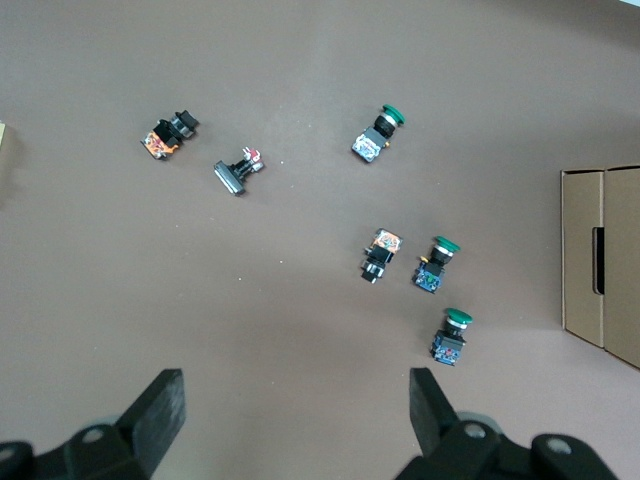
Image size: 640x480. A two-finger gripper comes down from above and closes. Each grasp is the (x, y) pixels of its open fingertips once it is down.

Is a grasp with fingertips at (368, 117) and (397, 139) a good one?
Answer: Yes

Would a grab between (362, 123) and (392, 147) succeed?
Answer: Yes

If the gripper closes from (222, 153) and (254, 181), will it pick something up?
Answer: Yes

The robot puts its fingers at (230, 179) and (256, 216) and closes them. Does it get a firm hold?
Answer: No

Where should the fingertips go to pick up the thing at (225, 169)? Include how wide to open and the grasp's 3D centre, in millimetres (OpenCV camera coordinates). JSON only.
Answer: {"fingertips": [[214, 154], [258, 193]], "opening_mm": 85, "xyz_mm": [-123, -97, 554]}

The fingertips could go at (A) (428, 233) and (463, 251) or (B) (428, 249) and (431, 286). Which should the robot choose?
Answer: A

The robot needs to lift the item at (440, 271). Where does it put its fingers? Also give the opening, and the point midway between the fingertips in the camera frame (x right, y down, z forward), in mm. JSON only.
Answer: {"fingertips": [[417, 254], [449, 271]], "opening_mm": 55, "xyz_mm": [163, 31, 569]}

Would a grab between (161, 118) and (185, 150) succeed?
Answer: Yes

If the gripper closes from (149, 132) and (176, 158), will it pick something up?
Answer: Yes

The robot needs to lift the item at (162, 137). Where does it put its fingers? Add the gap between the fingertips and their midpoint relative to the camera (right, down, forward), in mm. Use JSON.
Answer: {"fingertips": [[154, 119], [194, 149]], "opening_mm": 70, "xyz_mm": [-210, -152, 548]}

